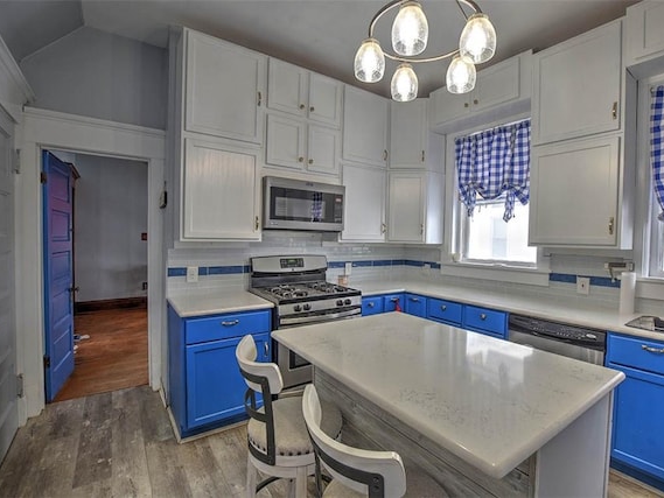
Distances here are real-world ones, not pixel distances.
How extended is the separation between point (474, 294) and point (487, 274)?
33 centimetres

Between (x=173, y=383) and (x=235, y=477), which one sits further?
(x=173, y=383)

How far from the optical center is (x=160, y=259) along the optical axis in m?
2.98

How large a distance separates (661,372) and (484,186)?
191 cm

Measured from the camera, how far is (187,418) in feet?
7.61

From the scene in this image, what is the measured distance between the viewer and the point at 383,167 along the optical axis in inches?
138

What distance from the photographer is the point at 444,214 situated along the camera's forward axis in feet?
11.7

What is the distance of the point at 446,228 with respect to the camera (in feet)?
11.7

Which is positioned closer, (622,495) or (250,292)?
(622,495)

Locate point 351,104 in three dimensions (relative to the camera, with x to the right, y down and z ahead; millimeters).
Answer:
(188, -1341, 3261)

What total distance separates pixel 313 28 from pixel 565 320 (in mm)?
2690

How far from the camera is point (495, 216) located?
3.27 meters

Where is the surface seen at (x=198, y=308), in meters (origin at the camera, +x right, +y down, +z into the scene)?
(-0.88, 0.39, 2.37)

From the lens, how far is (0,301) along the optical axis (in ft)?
7.16

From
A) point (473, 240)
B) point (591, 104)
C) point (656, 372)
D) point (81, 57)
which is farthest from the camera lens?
point (473, 240)

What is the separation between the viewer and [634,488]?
1893 millimetres

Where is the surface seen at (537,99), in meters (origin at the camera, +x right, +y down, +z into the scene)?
(1.52, -1.10, 2.55)

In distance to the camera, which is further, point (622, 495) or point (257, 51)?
point (257, 51)

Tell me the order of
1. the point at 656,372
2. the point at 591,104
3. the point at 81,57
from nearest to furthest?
the point at 656,372
the point at 591,104
the point at 81,57

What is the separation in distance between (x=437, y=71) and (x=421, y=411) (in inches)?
125

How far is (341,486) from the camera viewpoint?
106 centimetres

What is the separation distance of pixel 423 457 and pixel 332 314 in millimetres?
1618

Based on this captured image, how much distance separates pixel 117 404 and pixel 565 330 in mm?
3327
